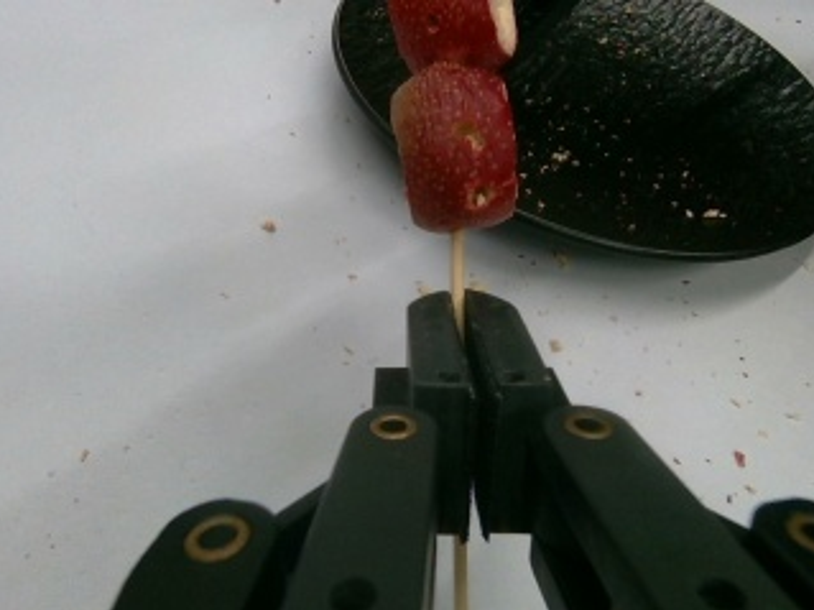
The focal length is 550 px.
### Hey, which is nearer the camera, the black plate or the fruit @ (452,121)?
The fruit.

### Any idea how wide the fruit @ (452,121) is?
1.9 centimetres.

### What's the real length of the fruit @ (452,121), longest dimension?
2.8 centimetres.

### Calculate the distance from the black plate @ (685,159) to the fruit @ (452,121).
17.0 centimetres.

